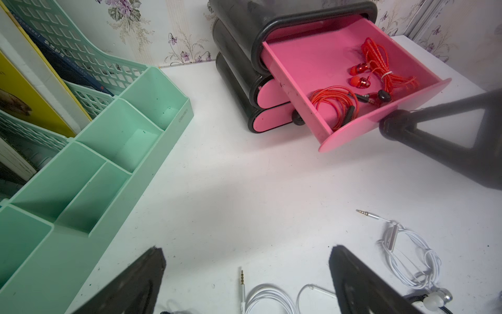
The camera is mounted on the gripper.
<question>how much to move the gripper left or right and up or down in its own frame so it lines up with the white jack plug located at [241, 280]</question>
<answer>0.7 cm to the left and 14.4 cm down</answer>
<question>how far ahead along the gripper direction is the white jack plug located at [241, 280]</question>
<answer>6.9 cm</answer>
